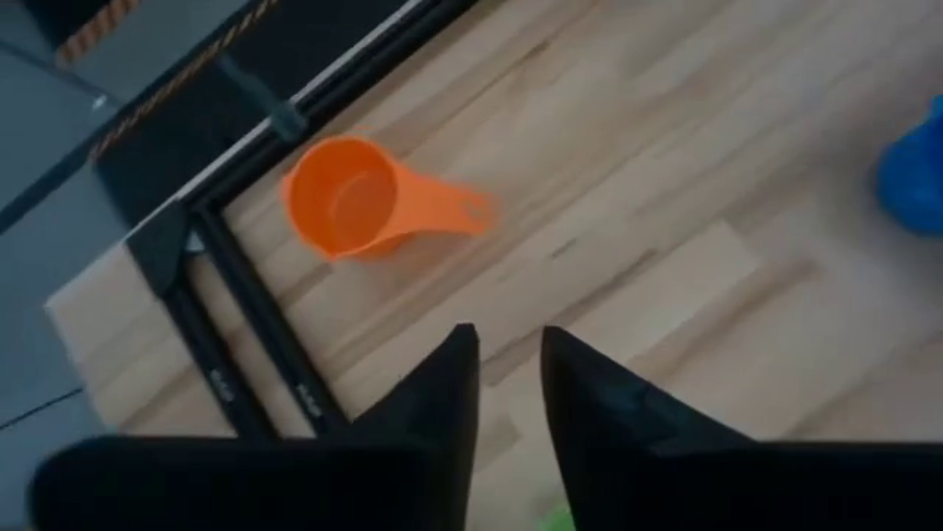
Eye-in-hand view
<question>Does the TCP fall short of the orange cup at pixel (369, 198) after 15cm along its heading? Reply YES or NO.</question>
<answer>YES.</answer>
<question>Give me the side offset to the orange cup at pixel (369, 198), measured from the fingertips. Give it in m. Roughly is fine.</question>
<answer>Left 0.09m.</answer>
